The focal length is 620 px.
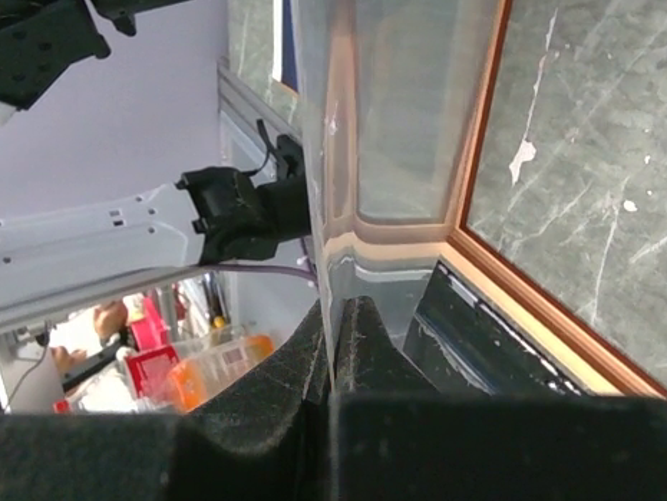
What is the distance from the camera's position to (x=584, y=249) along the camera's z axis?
1.213 feet

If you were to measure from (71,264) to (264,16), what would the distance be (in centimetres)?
34.2

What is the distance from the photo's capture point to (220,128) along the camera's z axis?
0.891 metres

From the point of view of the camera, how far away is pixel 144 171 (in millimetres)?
875

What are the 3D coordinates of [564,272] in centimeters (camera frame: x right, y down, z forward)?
(14.8, 1.4, 38.9)

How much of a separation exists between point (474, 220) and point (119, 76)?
53.0 centimetres

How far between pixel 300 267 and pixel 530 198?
38.8 centimetres

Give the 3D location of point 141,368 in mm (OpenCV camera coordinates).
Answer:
(-281, 172, 941)

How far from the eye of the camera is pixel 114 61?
0.767 m

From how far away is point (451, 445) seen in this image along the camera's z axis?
0.032m

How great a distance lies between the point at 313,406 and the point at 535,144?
0.337m

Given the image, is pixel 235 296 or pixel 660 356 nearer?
pixel 660 356

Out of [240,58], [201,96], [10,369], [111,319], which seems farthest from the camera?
[111,319]

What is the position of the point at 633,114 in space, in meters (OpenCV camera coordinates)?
(0.158, -0.072, 0.315)

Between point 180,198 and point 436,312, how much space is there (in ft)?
0.808

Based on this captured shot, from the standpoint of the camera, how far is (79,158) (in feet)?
2.691

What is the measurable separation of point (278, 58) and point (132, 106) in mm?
244

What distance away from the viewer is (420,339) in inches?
21.98

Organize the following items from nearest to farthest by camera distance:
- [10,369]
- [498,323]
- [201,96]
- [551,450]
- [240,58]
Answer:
[551,450]
[498,323]
[240,58]
[201,96]
[10,369]

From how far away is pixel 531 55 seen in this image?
36.5 cm

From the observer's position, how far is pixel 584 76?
336mm

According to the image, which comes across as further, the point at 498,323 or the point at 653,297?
the point at 498,323

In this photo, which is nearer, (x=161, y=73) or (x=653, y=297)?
(x=653, y=297)
